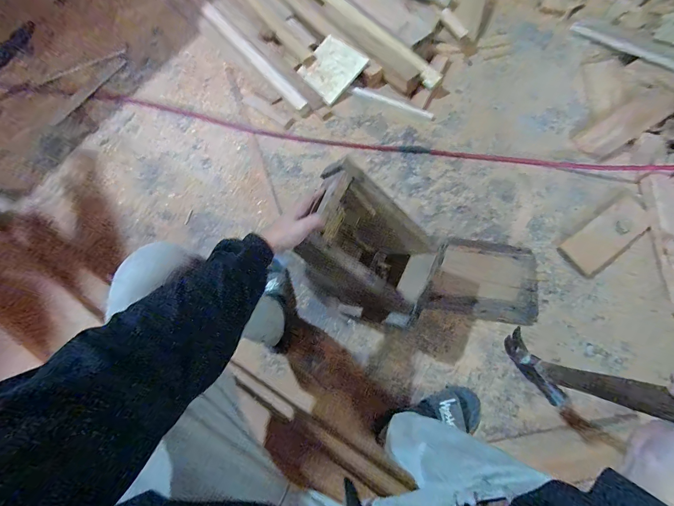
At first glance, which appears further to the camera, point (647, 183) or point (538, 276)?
point (647, 183)

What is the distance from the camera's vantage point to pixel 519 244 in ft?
2.720

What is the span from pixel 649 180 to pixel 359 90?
93.2cm

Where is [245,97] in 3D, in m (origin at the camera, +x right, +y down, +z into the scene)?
(-0.323, -0.548, 1.069)

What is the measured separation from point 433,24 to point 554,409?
1.273m

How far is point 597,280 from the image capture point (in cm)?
81.6

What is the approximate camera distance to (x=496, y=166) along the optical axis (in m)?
0.940

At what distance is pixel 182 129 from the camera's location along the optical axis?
1.032m

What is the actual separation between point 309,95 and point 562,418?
1.142 m

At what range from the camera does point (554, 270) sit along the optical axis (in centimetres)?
81.8

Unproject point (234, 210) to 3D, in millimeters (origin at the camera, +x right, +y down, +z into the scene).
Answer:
(-311, -128, 913)

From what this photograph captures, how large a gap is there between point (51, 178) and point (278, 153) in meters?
0.709

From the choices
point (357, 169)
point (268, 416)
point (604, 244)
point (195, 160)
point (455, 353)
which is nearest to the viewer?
point (357, 169)

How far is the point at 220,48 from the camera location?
112.9 centimetres

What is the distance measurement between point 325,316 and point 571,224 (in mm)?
737

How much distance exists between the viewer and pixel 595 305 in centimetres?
79.0

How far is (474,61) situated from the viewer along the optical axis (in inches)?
42.96

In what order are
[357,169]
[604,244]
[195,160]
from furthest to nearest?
1. [195,160]
2. [604,244]
3. [357,169]

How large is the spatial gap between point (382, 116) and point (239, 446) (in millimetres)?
982

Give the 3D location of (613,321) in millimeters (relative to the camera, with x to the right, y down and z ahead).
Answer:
(703, 174, 765)

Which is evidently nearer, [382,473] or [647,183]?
[382,473]

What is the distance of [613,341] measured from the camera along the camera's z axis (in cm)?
75.3

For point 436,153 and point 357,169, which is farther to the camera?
point 436,153
